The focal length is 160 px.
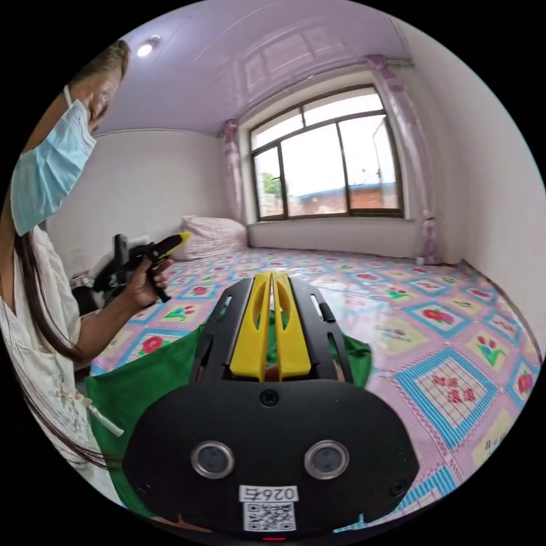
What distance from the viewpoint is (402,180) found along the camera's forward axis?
1.094m

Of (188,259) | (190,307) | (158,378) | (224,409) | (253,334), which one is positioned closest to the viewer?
(224,409)

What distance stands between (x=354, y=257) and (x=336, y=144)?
4.495 ft

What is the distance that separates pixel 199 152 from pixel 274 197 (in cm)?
161.6

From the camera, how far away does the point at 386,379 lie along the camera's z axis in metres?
0.276

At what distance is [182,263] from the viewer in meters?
1.845

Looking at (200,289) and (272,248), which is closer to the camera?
(200,289)

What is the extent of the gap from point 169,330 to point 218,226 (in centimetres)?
184.3

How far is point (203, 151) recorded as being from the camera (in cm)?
215.6

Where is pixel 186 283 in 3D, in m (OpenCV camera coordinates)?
(-0.646, 0.049, 1.085)

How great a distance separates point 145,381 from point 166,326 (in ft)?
0.981

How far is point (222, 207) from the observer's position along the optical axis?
2.554m

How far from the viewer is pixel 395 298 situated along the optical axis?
625 millimetres

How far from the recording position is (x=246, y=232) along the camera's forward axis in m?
2.423

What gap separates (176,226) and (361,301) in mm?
2516

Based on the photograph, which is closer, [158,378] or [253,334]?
[253,334]

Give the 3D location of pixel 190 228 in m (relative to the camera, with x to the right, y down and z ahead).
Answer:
(-1.052, -0.604, 1.818)

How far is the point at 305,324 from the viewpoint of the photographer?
77 mm

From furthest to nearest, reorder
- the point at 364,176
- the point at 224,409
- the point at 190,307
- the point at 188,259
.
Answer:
the point at 188,259 → the point at 364,176 → the point at 190,307 → the point at 224,409

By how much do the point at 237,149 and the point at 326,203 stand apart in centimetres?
172.7

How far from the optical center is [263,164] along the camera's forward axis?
7.103ft

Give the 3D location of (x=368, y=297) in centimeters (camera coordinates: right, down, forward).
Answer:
(44.1, 9.8, 67.2)

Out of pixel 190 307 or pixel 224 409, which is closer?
pixel 224 409
